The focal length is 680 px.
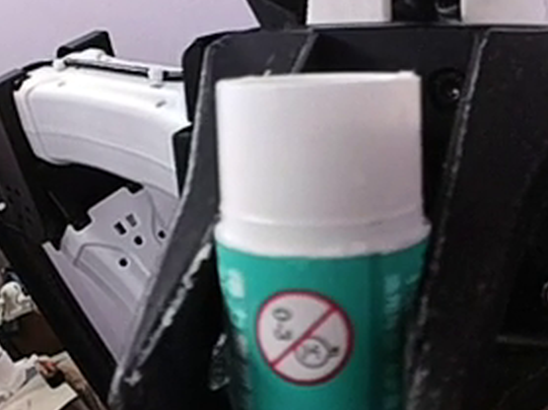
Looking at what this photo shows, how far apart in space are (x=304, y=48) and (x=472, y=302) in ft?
0.202

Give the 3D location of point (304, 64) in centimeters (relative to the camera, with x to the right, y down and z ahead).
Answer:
(0.5, -2.4, 11.2)

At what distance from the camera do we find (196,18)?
1.901 ft

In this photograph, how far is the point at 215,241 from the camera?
2.87 inches

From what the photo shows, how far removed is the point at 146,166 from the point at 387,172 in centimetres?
26.2

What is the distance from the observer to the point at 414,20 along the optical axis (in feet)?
0.450

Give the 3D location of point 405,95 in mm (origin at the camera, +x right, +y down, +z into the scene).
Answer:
(13, -11, 68)

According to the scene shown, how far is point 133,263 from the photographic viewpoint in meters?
0.430

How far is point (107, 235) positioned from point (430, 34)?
1.131 ft

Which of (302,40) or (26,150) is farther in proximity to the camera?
(26,150)

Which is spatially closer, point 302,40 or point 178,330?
point 178,330

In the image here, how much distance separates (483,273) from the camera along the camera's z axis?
0.235 feet

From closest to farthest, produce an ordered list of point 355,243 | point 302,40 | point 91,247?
1. point 355,243
2. point 302,40
3. point 91,247

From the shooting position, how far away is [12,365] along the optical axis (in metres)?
1.238

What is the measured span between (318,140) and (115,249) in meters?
0.382

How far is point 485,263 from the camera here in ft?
0.237

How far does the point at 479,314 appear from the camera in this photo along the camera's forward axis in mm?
68

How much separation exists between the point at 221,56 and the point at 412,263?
0.222ft

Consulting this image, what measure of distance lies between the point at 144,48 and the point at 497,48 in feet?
1.745

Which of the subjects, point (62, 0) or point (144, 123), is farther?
point (62, 0)

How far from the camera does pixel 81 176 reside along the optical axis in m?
0.418

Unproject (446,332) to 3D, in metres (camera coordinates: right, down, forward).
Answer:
(0.018, 0.013, 0.067)

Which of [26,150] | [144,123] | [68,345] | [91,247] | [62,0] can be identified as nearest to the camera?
[144,123]
